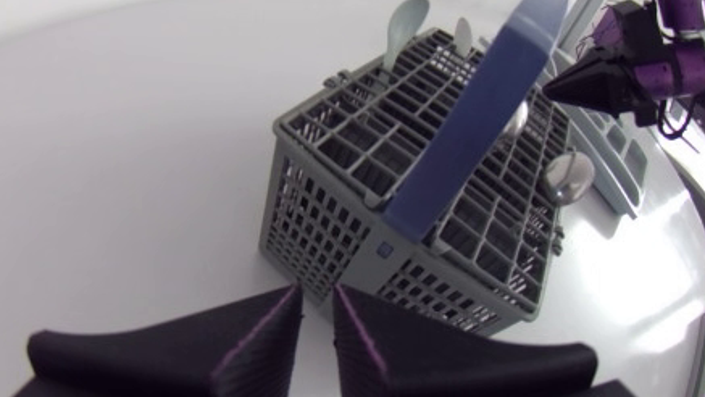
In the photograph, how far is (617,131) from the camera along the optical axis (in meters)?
0.549

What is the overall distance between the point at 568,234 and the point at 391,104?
312 mm

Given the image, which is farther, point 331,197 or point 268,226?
point 268,226

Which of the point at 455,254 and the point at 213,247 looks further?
the point at 213,247

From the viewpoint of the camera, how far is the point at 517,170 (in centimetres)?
20.0

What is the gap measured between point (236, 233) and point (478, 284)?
6.92 inches

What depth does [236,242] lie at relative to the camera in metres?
0.250

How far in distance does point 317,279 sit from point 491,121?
0.144 m

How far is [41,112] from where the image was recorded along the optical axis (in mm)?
254

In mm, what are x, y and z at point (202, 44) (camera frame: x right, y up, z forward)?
(-175, 183, 380)

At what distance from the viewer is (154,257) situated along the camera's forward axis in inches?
8.77

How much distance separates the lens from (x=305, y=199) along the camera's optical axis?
0.578ft

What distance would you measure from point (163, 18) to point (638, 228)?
0.760m

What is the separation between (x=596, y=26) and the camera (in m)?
1.195

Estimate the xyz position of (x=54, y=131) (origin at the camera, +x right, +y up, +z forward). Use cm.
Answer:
(-27.1, 6.2, 24.9)

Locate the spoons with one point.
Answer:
(568, 175)

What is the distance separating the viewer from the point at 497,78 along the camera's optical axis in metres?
0.096

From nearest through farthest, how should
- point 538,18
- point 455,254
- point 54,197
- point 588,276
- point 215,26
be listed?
point 538,18 → point 455,254 → point 54,197 → point 588,276 → point 215,26
